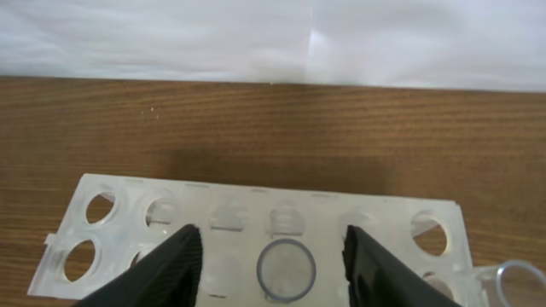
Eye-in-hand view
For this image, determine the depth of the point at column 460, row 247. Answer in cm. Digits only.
11.8
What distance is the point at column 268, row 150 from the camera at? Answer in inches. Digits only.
9.7
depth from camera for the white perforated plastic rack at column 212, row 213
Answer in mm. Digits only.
129
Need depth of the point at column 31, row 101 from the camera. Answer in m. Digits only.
0.288
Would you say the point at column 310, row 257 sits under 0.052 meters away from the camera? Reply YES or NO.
NO
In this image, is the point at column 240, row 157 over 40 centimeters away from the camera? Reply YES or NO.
NO
